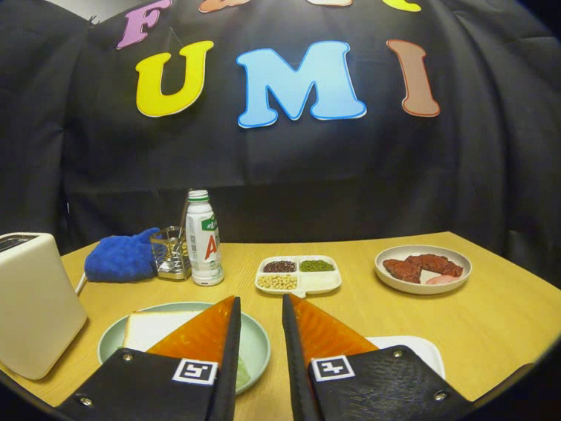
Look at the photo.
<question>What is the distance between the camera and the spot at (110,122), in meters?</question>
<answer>0.683 m</answer>
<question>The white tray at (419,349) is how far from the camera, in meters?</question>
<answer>0.204 m</answer>
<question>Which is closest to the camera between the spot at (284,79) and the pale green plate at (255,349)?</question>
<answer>the pale green plate at (255,349)</answer>
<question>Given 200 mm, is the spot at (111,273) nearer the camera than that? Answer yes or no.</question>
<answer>no</answer>
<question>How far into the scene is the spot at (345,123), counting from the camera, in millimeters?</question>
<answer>606 mm</answer>
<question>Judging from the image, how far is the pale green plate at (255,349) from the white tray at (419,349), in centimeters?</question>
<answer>19.4 cm</answer>
